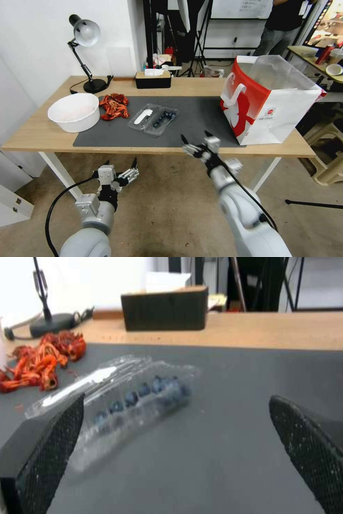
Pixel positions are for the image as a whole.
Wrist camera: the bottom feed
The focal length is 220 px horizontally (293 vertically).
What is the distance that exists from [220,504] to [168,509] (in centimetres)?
4.9

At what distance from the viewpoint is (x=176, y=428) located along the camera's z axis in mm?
294

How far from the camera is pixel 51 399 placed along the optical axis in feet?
1.076

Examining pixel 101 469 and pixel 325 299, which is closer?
pixel 101 469

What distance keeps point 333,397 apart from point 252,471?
0.179m

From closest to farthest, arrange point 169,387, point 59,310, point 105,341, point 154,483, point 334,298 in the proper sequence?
point 154,483, point 169,387, point 105,341, point 59,310, point 334,298

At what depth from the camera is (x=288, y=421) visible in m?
0.106

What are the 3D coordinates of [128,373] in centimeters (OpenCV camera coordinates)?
(-6.6, -1.2, 33.9)

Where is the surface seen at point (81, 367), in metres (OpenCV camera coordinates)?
(-0.193, -0.029, 0.467)

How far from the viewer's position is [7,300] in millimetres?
921

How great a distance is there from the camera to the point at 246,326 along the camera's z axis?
60.0cm

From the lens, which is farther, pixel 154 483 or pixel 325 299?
pixel 325 299

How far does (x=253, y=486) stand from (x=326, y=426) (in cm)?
14.8

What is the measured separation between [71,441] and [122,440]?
18.1 cm

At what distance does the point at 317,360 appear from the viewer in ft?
1.377

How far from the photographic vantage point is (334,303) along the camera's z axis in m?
2.506

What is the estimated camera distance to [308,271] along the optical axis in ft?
8.069

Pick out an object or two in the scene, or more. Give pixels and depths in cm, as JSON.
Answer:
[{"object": "container", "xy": [133, 398], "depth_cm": 31.3}]
